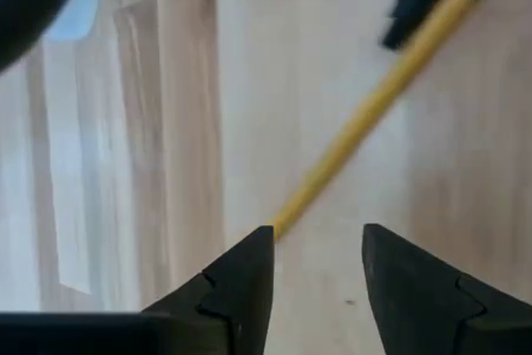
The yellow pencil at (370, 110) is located 0.061 m from the end effector's fingertips.
